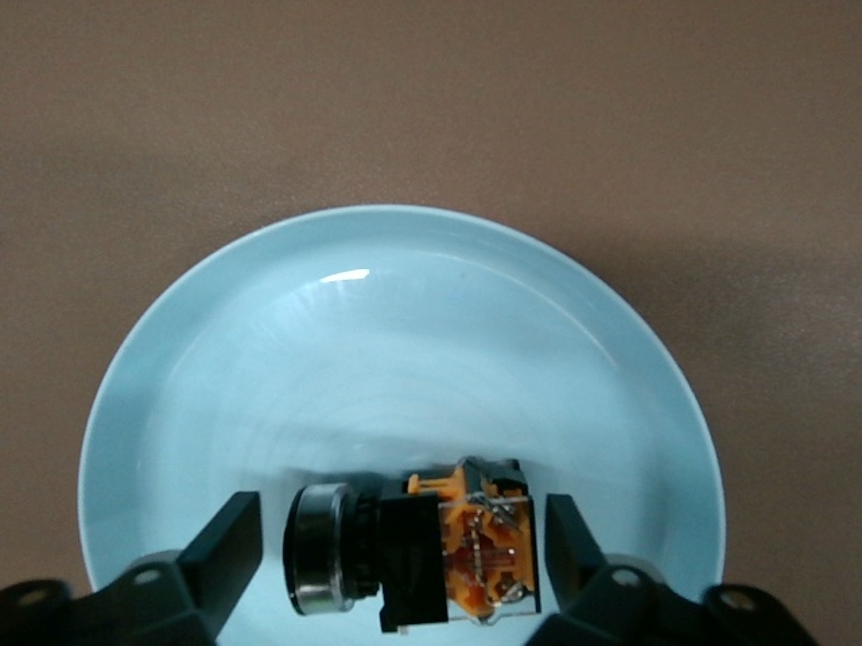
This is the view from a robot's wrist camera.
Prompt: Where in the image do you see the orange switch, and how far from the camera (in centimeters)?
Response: x=431, y=555, 13.7 centimeters

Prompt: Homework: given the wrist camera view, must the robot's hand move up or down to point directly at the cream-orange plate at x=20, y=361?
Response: cream-orange plate not found

